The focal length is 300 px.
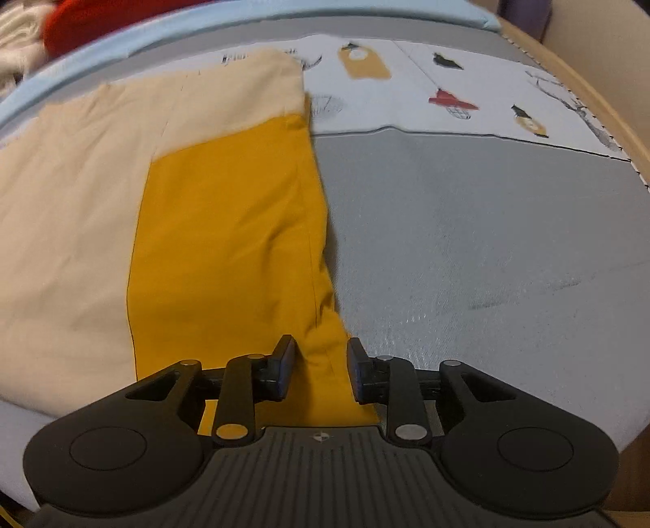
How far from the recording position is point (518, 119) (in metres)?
0.324

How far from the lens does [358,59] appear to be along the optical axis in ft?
1.217

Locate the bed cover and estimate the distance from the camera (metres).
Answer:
(466, 252), 0.214 metres

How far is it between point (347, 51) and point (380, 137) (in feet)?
0.792

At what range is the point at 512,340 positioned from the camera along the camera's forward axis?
181 millimetres

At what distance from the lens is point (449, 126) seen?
0.961ft

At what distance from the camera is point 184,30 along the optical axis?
464mm

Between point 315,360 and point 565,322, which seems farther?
point 565,322

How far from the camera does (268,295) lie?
15.2 cm

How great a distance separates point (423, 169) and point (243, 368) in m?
0.236

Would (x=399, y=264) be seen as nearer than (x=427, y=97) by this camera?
Yes

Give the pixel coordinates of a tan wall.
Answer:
(601, 61)

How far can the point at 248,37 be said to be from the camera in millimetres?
429

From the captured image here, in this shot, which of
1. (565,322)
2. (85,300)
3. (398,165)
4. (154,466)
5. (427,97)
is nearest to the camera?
(154,466)

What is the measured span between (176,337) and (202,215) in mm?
87

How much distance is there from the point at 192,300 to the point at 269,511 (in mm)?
127

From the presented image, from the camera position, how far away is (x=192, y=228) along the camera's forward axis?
0.185 m

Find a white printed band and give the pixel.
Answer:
[447,94]

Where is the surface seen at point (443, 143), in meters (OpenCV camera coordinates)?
(0.125, -0.134, 0.276)

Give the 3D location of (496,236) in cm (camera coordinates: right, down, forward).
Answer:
(14.5, -3.1, 22.3)
